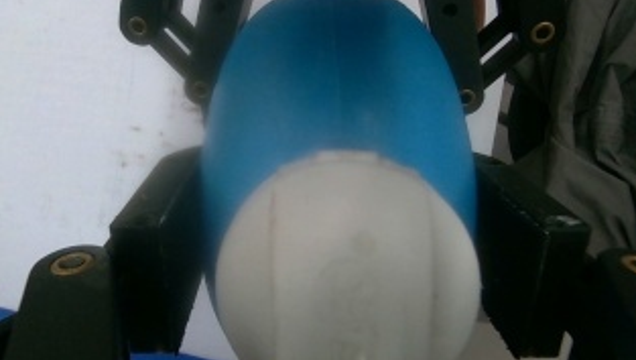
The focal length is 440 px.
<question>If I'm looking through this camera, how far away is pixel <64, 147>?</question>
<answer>approx. 36.5 centimetres</answer>
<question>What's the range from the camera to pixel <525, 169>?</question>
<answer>approx. 51.0 centimetres</answer>
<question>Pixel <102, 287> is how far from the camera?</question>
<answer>approx. 6.5 centimetres</answer>
